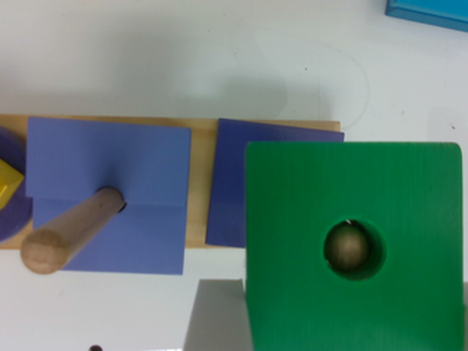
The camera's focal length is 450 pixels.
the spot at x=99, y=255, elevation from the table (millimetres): 79
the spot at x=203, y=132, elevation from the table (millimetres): 18
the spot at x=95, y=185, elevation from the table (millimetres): 89
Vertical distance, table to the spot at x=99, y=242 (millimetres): 79
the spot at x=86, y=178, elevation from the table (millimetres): 89
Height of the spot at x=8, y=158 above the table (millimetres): 40
